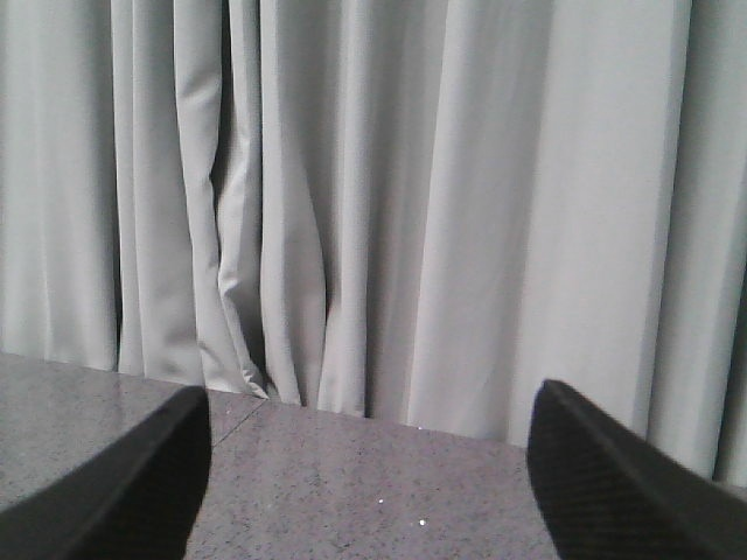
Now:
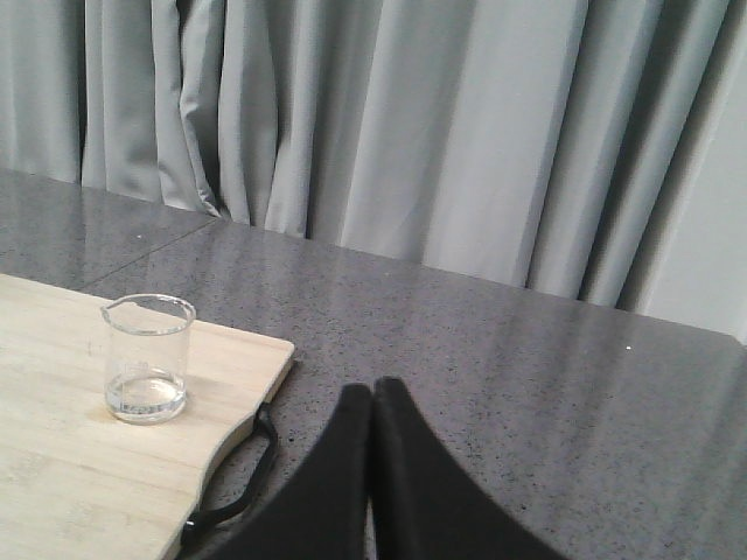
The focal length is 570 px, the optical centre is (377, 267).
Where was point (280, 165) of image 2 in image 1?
[331, 335]
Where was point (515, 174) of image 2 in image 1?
[613, 330]
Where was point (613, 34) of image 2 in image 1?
[714, 161]
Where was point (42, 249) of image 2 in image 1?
hidden
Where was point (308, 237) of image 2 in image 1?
[369, 415]
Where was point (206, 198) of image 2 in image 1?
[250, 379]
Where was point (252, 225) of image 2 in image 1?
[304, 406]
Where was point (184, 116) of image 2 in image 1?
[224, 292]
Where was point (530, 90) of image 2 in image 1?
[619, 233]
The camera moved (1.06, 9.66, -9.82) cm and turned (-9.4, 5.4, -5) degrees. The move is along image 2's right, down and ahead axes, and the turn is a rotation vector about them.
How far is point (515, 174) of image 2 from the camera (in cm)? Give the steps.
In image 1: (613, 330)
Lens distortion: small
Without the rotation = (613, 330) rotated by (9.4, -5.4, 5) degrees = (549, 253)
Parallax in y = 253 - 174 = 79 px
Pixels from centre = 253 - 267 = -14 px
Depth = (focal length * move down - pixels from centre * move ahead) / parallax = (570 * 9.66 - (-14) * (-9.82)) / 79 = (5506.2 - 137.48) / 79 = 5368.72 / 79 = 68.0 cm
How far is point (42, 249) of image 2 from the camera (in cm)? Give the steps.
In image 1: hidden, so can't triangulate
Estimated depth ~ 57.3 cm
